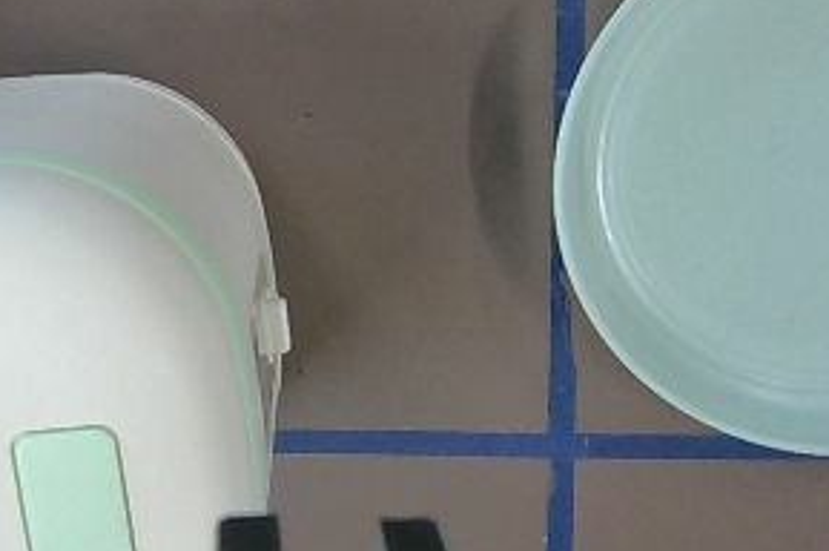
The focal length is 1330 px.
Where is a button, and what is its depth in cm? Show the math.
Location: (70, 477)
Edge pixels: (23, 521), (128, 505)
Span in pixels = sqrt((128 - 23)^2 + (521 - 505)^2) = 106 px
Physical span ≈ 2.6 cm
Distance = focal length * physical span / span in pixels = 1330 * 2.6 / 106 = 32.6 cm
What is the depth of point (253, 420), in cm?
34.0
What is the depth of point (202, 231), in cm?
34.9
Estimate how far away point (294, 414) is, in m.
0.51
